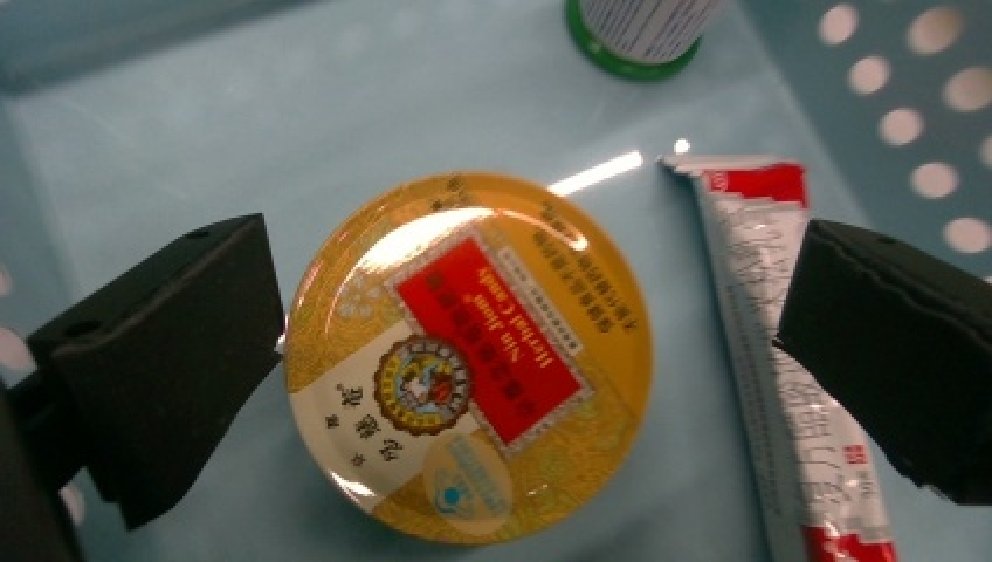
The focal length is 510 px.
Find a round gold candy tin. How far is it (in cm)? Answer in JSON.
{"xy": [469, 333], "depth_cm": 9.6}
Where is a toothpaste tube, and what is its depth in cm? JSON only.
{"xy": [810, 453], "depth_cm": 10.5}
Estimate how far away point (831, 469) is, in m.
0.10
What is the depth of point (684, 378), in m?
0.12
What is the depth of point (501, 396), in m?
0.10
